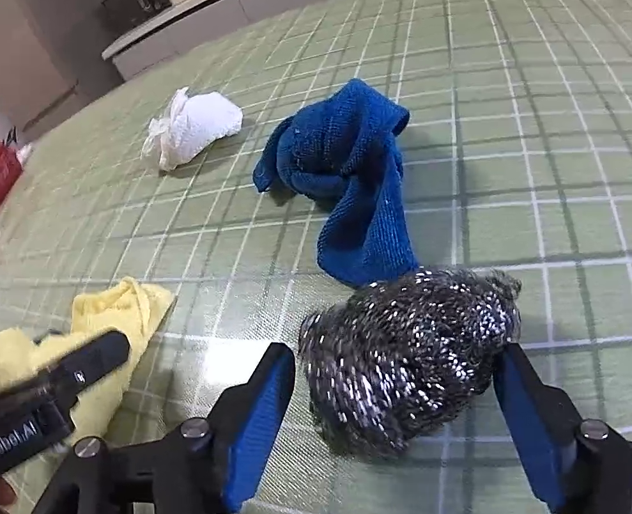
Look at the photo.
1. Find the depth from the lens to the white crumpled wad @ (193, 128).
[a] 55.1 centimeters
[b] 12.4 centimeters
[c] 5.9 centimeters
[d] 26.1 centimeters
d
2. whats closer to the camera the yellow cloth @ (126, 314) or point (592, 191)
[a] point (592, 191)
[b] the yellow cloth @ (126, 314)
a
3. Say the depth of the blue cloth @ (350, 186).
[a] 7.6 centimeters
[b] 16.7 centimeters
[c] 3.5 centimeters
b
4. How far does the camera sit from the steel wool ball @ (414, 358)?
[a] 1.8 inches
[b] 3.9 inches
b
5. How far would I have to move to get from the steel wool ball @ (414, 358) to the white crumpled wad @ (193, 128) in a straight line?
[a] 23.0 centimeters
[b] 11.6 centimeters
a
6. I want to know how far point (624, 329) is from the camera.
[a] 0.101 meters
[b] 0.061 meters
a
